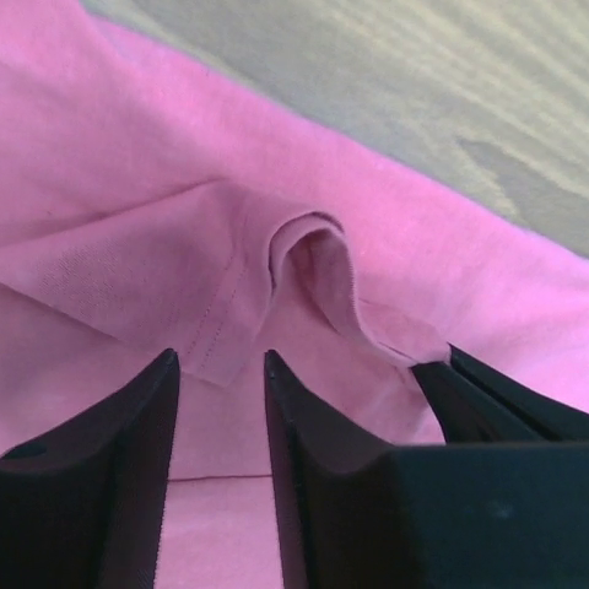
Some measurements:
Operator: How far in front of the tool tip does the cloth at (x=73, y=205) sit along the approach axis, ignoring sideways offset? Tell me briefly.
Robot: Approx. 4.2 cm.
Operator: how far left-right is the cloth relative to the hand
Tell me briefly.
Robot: Approximately 4.8 cm left.
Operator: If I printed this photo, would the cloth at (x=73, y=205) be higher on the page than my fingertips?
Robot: Yes.
